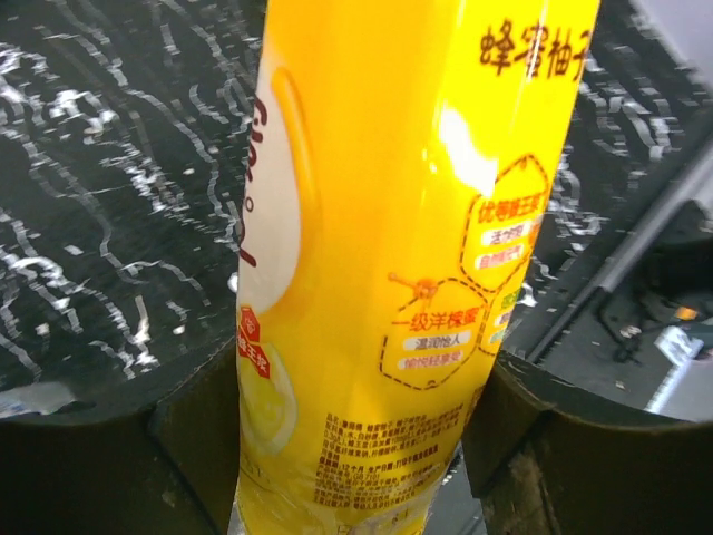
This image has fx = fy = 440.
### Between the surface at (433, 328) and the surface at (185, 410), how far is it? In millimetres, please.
52

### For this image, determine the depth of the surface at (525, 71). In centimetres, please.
6.2

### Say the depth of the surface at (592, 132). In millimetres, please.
473

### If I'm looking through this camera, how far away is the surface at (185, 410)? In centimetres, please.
8.6

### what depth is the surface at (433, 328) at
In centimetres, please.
7.6

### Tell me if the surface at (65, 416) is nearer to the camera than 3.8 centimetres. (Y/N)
N

